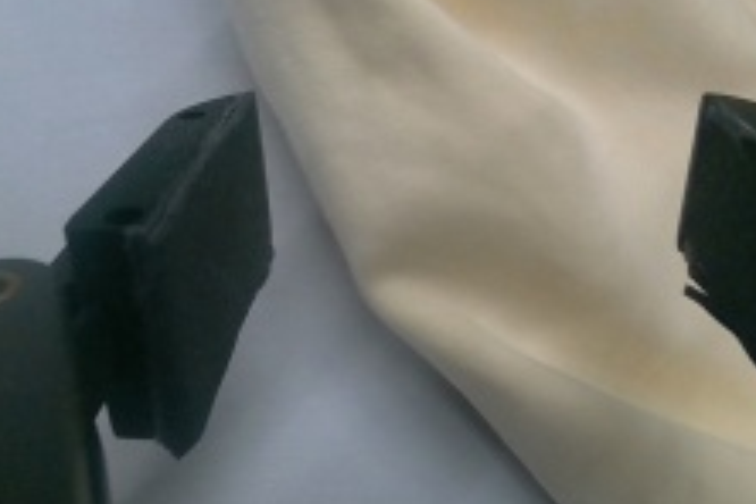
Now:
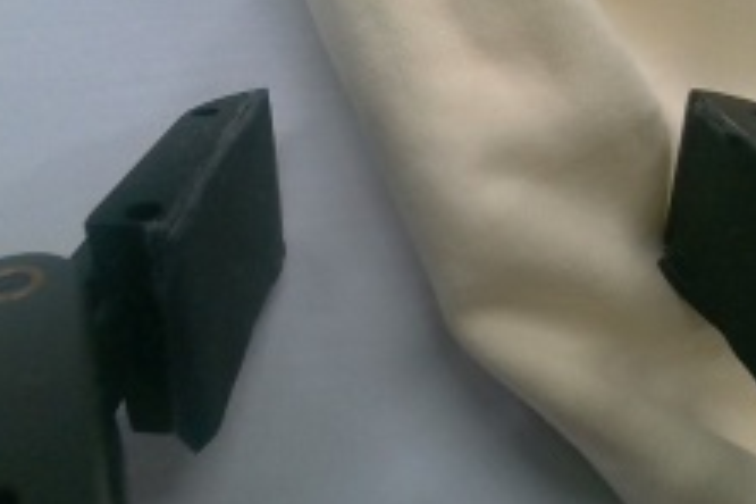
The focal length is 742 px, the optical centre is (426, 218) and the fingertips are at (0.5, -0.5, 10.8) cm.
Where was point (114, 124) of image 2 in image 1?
[82, 153]
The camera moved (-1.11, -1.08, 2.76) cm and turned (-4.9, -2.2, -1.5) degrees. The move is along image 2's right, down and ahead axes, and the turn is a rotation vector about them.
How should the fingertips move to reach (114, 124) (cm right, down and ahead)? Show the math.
Match in image 1: (82, 153)
Lens distortion: small
With the camera's turn undone = (82, 153) rotated by (4.9, 2.2, 1.5) degrees = (115, 81)
Disparity in y = 81 - 124 = -43 px
Pixels from centre = 81 - 218 = -137 px
Depth = (focal length * move down - pixels from centre * move ahead) / disparity = (742 * (-1.08) - (-137) * 2.76) / (-43) = (-801.36 - (-378.12)) / (-43) = -423.24 / (-43) = 9.8 cm
Right of the camera = (x - centre x) * depth / focal length = (114 - 426) * 9.8 / 742 = -4.1 cm
Down from the camera = (y - centre y) * depth / focal length = (124 - 218) * 9.8 / 742 = -1.2 cm
Offset = (right, down, depth) - fingertips = (-4.1, -1.2, 9.8) - (0.5, -0.5, 10.8) = (-4.6, -0.7, -1.0) cm
Between the fingers? maybe
